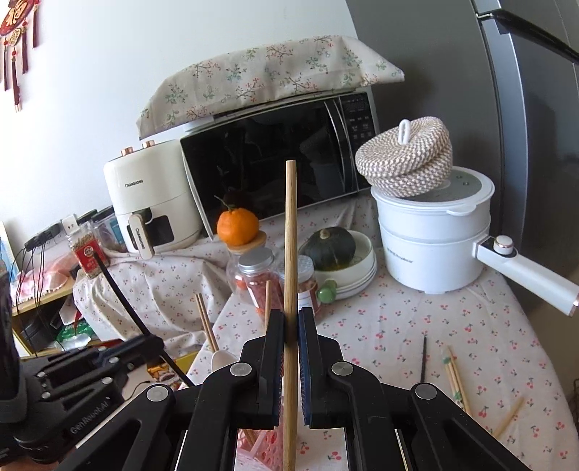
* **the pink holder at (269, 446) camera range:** 216 mm
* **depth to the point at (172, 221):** 651 mm
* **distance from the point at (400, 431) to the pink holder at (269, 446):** 223 mm
